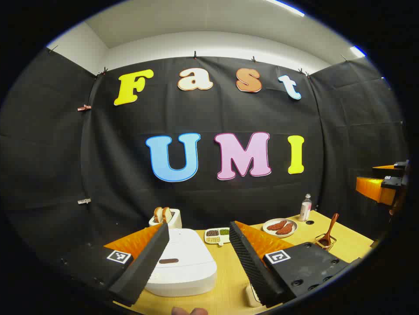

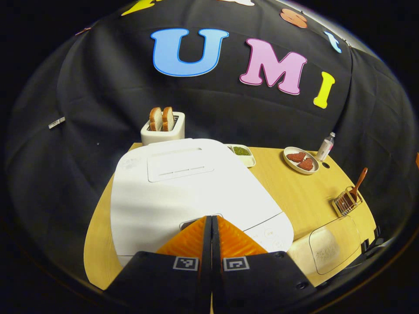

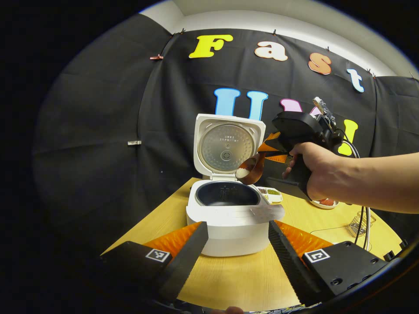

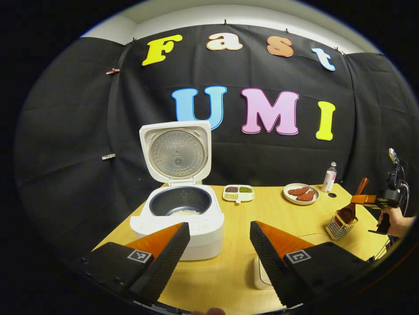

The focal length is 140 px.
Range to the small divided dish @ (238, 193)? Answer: 67.9 cm
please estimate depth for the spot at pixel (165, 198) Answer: 46.6 cm
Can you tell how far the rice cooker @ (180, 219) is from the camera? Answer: 28.1 cm
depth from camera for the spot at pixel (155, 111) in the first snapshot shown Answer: 77.2 cm
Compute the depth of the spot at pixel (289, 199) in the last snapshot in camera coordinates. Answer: 56.8 cm
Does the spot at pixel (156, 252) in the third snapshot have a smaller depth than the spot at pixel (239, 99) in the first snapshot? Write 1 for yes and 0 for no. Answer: 1
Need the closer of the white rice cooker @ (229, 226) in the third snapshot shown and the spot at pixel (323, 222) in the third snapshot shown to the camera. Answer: the white rice cooker @ (229, 226) in the third snapshot shown
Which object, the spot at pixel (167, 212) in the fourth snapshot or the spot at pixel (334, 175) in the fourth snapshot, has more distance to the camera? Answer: the spot at pixel (334, 175) in the fourth snapshot
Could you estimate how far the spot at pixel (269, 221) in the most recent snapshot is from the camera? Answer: 44.9 cm
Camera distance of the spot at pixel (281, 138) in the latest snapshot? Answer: 73.0 cm
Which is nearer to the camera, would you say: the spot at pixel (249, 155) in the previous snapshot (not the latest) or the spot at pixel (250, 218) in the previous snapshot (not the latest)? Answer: the spot at pixel (250, 218) in the previous snapshot (not the latest)
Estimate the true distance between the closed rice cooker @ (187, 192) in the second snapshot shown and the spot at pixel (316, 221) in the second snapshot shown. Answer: 44.8 cm
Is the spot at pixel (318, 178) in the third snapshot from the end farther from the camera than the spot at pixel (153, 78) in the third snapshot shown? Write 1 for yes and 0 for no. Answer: 0
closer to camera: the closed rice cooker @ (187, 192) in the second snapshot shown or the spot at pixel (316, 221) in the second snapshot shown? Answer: the closed rice cooker @ (187, 192) in the second snapshot shown
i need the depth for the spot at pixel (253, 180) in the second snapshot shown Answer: 20.9 cm
